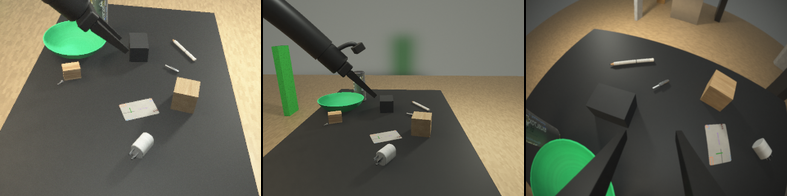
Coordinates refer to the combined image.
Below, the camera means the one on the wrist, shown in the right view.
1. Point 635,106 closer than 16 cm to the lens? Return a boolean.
False
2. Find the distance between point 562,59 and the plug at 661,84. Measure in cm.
Approx. 34.3 cm
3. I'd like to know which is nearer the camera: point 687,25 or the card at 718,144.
The card at 718,144
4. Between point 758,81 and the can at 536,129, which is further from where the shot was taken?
Point 758,81
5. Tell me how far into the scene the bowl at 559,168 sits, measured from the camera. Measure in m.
Approx. 0.171 m
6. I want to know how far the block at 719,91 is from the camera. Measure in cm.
Approx. 22.8 cm
